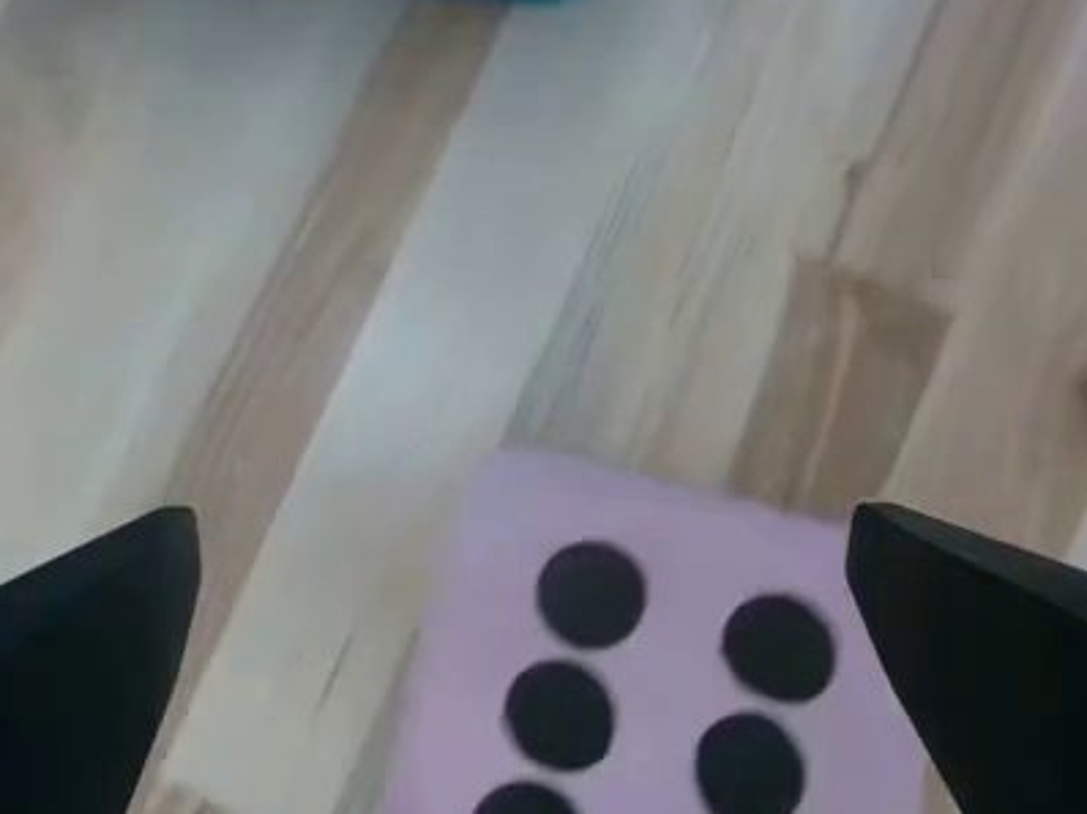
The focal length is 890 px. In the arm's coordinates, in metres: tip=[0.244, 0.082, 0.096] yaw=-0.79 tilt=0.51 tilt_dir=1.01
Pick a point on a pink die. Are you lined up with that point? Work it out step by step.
Pink die: at (654, 719)
Where the gripper would land: (558, 529)
Gap right in the picture ≈ 0.022 m
Gap up in the picture ≈ -0.044 m
Picture right, in the arm's axes = (cos(yaw), sin(yaw)) = (cos(-0.79), sin(-0.79)) = (0.704, -0.710)
Picture up, in the arm's axes = (-sin(yaw), cos(yaw)) = (0.710, 0.704)
Move = gap right × picture right + gap up × picture up = 0.022 × (0.704, -0.710) + (-0.044) × (0.710, 0.704) = (-0.016, -0.047) m
Target = tip + move = (0.244, 0.082) + (-0.016, -0.047) = (0.228, 0.035) m
Distance to move = √((-0.016)² + (-0.047)²) = 0.050 m
Lined up (within 0.02 m)? 0.050 ≥ 0.02, so no
